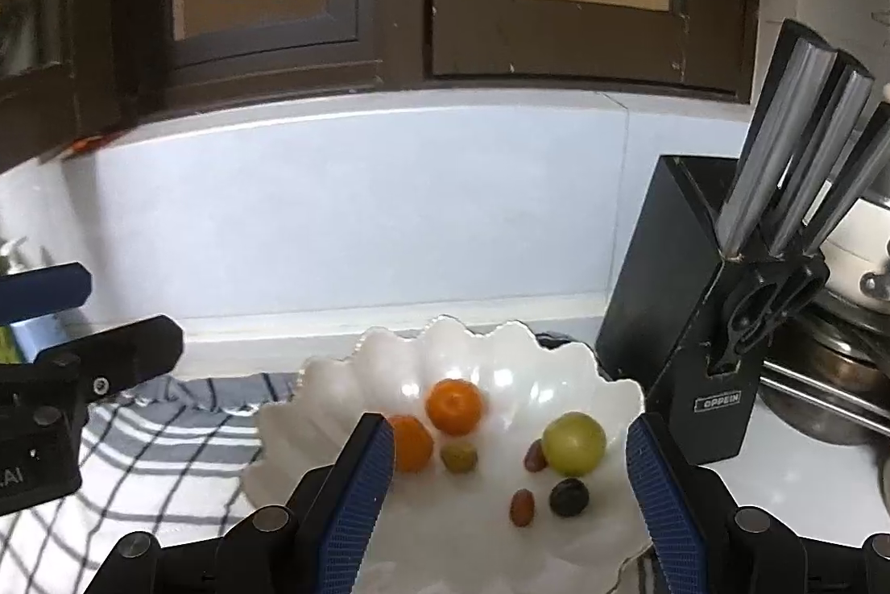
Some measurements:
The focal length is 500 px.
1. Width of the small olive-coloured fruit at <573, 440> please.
45mm
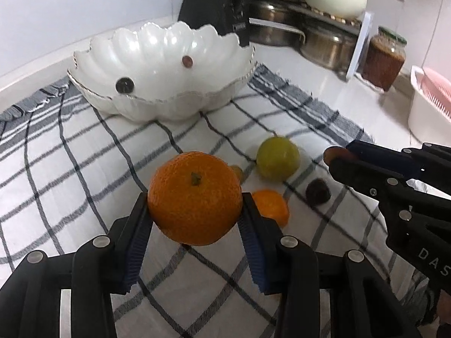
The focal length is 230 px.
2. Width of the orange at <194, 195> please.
43mm
